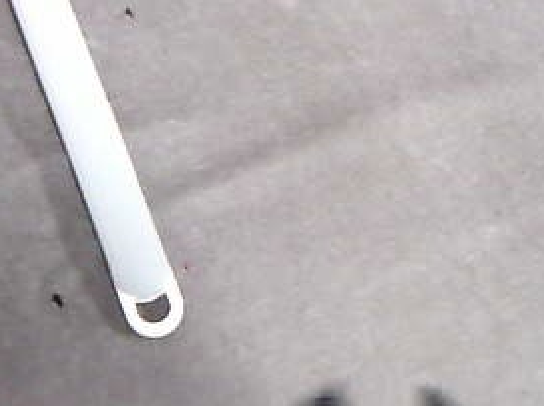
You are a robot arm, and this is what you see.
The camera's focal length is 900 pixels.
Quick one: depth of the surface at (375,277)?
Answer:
327 millimetres or so.
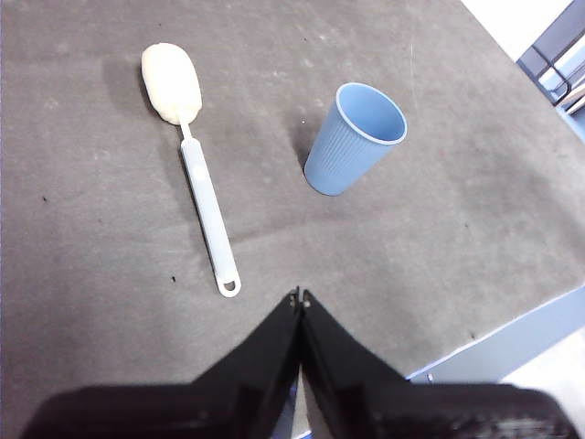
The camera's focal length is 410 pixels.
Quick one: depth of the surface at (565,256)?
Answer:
616 millimetres or so.
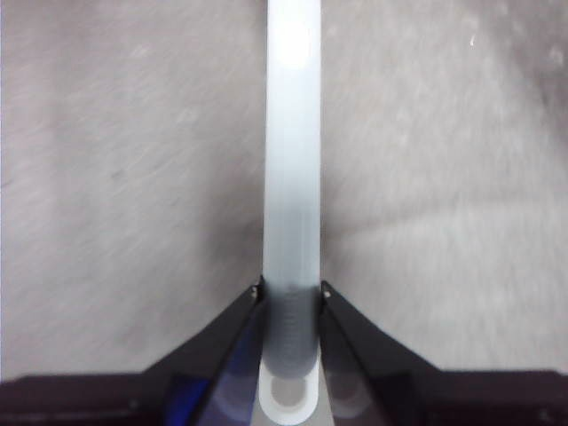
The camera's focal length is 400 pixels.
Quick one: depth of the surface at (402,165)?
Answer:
304 millimetres or so.
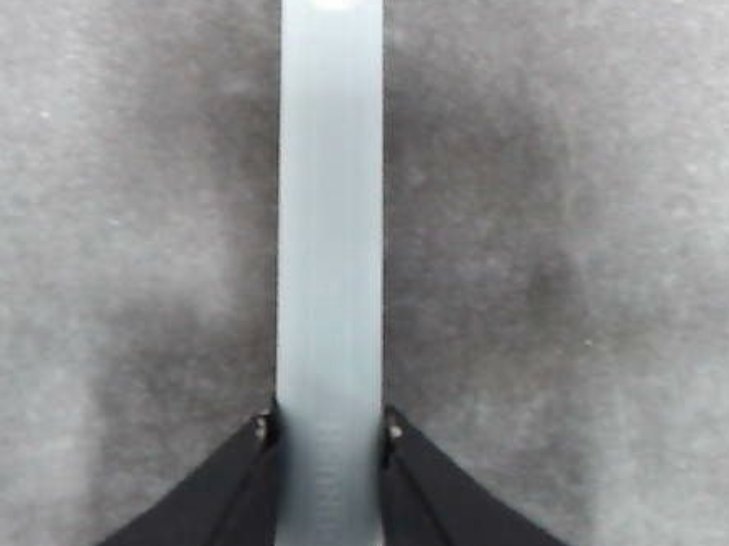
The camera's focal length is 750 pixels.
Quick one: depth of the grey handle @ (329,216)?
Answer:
120 millimetres or so.
